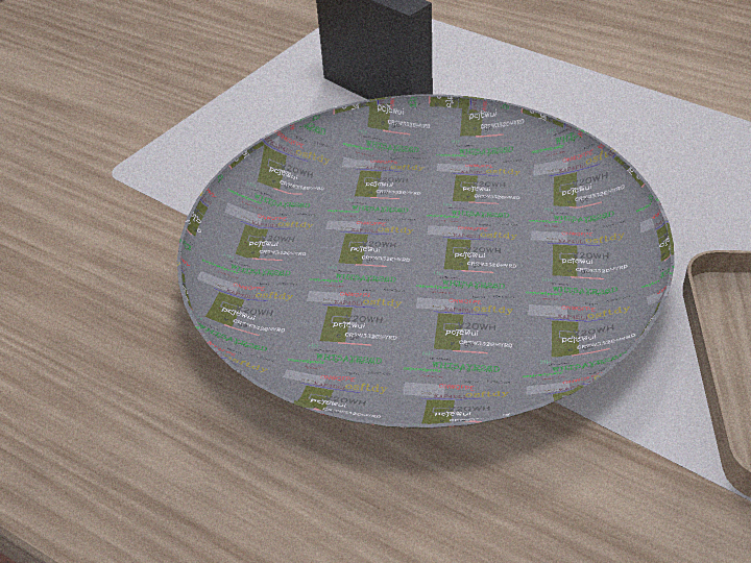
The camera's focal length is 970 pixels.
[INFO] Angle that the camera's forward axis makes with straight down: 46 deg
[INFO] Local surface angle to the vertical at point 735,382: 90 deg
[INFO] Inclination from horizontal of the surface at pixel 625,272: 24 deg
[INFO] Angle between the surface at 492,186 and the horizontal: 0 deg
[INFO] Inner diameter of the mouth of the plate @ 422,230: 249 mm
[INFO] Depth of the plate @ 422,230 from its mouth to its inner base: 19 mm
